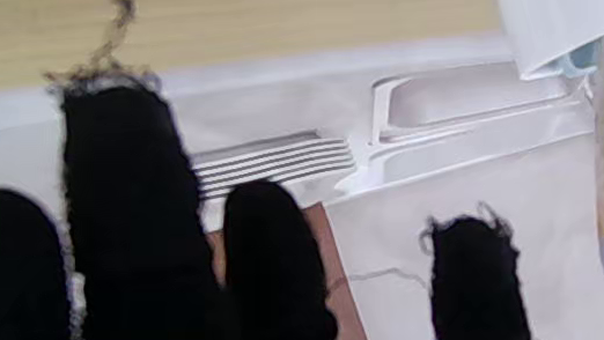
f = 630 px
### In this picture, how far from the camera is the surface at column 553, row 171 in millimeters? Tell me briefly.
Somewhere near 797 millimeters.

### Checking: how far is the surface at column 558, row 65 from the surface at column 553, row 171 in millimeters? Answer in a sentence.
That's roughly 550 millimeters.

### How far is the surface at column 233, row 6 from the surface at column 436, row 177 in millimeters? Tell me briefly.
approx 350 millimeters

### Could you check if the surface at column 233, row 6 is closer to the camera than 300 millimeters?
no

